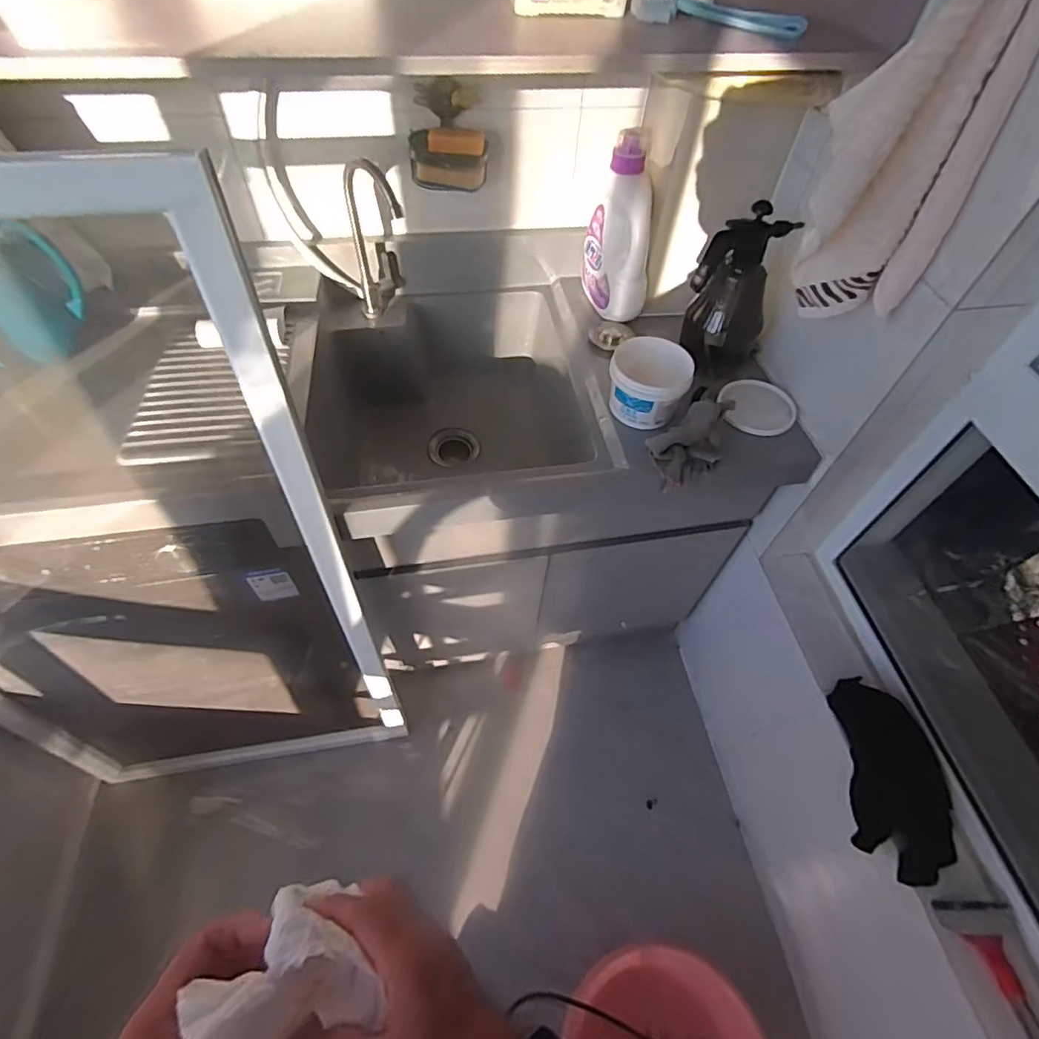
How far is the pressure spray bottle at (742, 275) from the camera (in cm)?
93.3
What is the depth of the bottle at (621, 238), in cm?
101.8
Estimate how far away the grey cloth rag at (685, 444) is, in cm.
85.1
